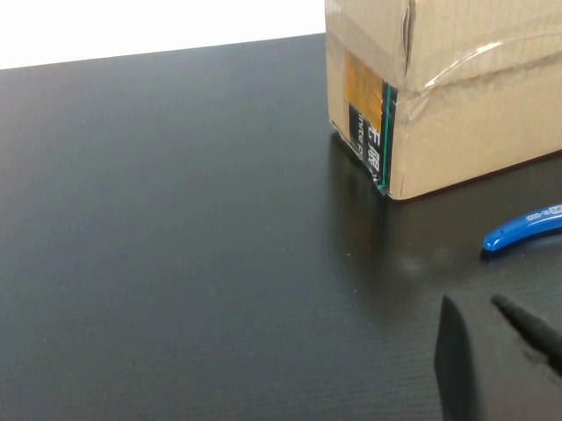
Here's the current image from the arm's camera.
Query: What's the z-distance of the surface at (35, 376) from the camera? (in millimetres) Leave out the unit.
Result: 262
Query: Please report the distance between the lens and the surface at (225, 70). (in millimetres) Leave out the unit.
Result: 502
Query: quick check: the surface at (386, 374) or the surface at (31, 130) closer to cam?
Result: surface at (386, 374)
